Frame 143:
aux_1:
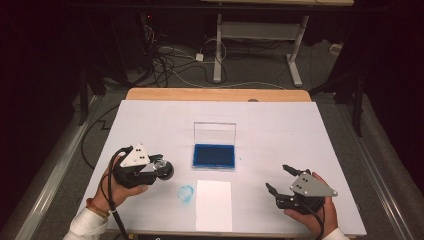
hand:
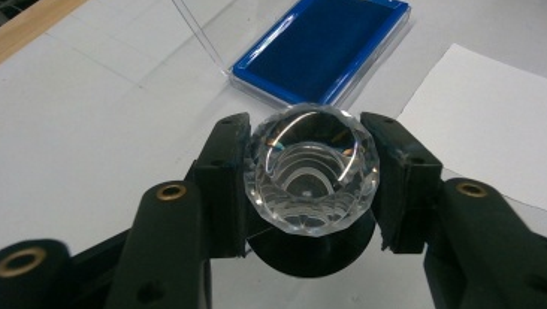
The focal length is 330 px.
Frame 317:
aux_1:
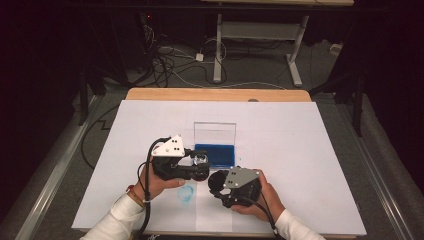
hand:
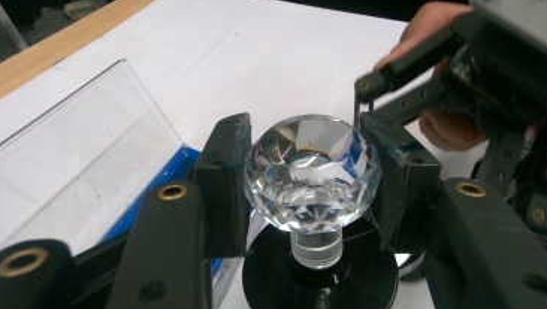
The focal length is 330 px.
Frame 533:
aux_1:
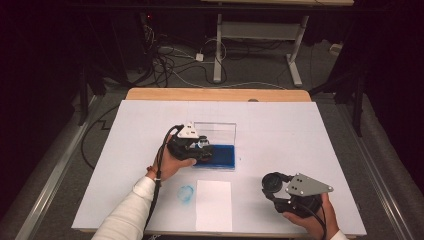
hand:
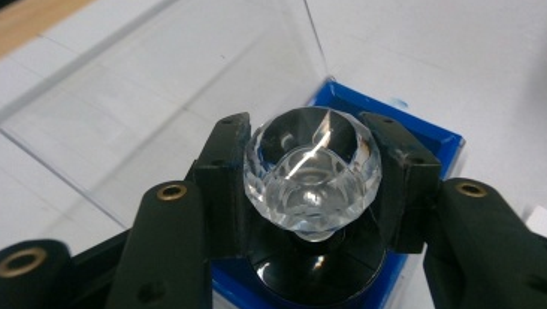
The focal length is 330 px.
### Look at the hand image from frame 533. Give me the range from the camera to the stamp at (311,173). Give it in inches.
3.3

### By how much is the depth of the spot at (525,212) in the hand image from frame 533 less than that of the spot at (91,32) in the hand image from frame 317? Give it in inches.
12.5

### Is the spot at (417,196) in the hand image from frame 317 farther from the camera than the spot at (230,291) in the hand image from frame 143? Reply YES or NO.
NO.

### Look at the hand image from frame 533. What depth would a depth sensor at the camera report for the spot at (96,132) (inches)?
8.1

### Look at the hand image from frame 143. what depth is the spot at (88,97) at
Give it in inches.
11.3

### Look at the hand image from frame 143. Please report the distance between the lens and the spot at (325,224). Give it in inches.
3.4

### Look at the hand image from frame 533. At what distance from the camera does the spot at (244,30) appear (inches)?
10.0

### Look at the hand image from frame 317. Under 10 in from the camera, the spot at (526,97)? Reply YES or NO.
YES.

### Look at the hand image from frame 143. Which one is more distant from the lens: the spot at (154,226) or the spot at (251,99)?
spot at (251,99)

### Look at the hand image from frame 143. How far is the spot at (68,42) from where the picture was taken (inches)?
13.0

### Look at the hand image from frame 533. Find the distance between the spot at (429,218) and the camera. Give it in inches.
3.2

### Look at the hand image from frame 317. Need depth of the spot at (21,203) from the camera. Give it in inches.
8.0

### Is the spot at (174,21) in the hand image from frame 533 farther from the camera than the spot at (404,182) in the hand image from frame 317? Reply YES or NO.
YES.

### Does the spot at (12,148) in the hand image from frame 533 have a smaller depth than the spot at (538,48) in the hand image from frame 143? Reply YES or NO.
YES.

